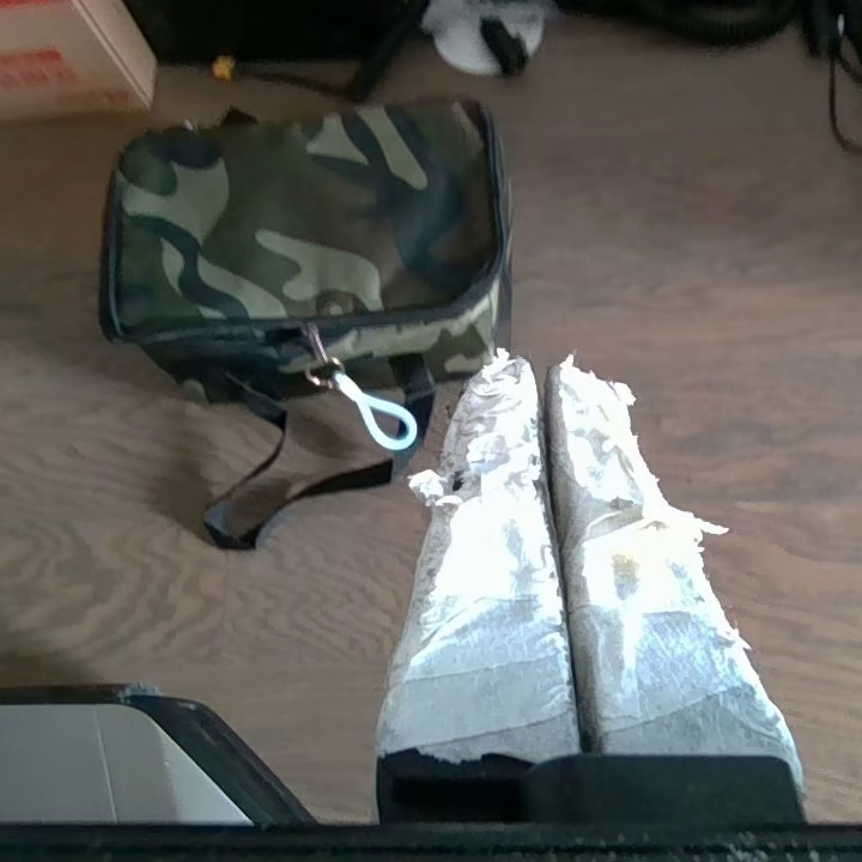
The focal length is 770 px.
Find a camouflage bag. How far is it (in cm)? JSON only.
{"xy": [301, 229], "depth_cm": 59.1}
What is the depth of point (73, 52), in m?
0.761
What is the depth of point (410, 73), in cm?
83.4
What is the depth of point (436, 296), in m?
0.572
